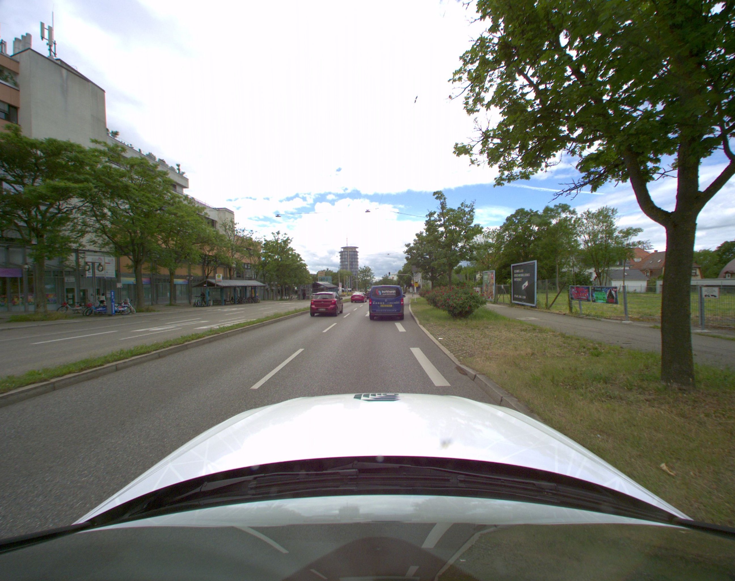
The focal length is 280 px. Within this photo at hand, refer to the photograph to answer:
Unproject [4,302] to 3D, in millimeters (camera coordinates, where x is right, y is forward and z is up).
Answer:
(-31426, 23442, -1124)

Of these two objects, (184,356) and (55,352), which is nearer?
(184,356)

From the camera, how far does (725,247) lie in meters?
77.0

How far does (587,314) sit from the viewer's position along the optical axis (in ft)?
41.4

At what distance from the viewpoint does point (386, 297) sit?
1397 cm

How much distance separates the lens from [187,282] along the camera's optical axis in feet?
133

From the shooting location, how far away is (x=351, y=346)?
782cm

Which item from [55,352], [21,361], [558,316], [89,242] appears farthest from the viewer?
[89,242]

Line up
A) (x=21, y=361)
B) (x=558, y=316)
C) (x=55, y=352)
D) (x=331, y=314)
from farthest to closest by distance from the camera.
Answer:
(x=331, y=314) → (x=558, y=316) → (x=55, y=352) → (x=21, y=361)

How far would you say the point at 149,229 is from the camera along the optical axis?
20.9 m

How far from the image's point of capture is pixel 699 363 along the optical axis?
4484 mm

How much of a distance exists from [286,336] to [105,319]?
57.7 feet

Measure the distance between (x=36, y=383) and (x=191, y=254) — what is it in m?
28.2

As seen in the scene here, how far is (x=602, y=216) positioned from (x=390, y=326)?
48.7 metres

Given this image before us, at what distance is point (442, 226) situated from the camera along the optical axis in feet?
51.7

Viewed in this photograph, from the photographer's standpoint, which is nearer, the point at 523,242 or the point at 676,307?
the point at 676,307

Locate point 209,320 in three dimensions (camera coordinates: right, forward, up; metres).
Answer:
(-10.22, 17.27, -1.96)

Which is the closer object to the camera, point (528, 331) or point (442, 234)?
point (528, 331)

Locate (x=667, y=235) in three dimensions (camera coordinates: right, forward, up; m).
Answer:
(3.93, 3.66, 0.70)

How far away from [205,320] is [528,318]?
18284 millimetres

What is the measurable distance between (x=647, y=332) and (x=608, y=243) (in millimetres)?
44952

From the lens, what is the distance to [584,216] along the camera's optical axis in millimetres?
49308

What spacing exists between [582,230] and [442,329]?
174 feet
